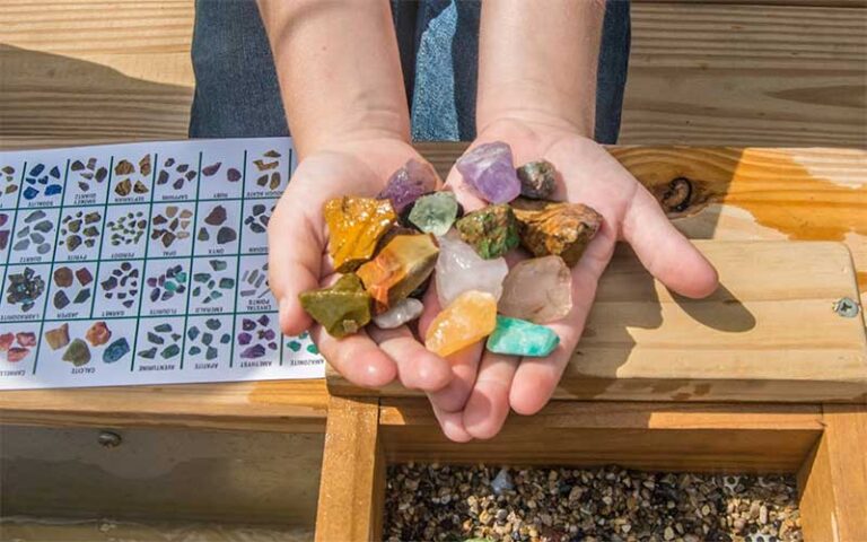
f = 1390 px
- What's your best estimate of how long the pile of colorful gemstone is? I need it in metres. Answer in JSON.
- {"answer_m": 0.132}
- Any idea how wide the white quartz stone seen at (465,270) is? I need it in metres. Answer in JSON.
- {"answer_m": 0.031}
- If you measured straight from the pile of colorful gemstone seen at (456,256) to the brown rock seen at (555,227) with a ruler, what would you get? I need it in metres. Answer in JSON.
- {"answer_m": 0.047}
